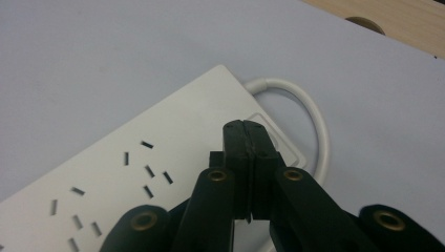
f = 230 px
The strip @ (158, 158) closer than 6 cm to the lens? no
What distance separates the surface at (216, 63) from the camera? Use cm. approximately 18.3 cm
I want to know how far the surface at (284, 167) is from the camera. Use cm. approximately 7.5 cm
